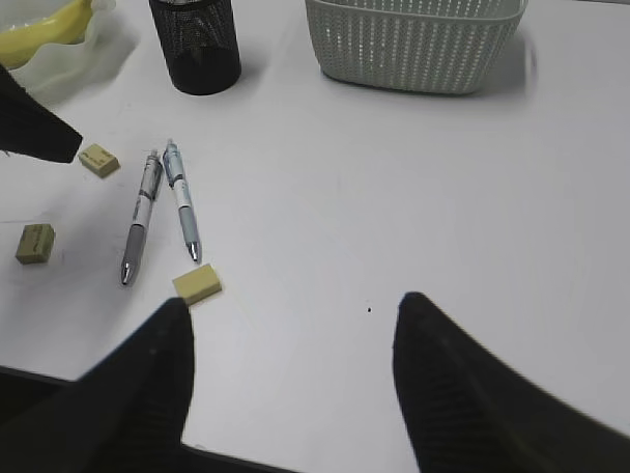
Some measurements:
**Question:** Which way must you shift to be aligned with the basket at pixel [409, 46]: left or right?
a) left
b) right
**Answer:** b)

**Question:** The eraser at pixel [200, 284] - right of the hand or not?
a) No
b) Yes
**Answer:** a)

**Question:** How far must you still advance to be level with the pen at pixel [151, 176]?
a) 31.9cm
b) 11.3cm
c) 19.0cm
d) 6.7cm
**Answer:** a)

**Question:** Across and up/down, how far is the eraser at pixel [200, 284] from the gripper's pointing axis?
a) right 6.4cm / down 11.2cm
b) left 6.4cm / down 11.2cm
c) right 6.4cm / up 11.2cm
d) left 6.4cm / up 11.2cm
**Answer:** b)

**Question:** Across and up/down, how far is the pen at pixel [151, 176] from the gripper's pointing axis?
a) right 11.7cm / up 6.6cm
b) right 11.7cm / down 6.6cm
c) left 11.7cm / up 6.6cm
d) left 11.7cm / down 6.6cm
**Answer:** d)

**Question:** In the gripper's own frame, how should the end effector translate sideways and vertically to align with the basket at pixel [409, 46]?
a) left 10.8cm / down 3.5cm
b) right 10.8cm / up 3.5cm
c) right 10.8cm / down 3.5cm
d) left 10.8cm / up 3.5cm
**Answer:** b)

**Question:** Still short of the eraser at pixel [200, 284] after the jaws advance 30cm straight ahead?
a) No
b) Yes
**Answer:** a)

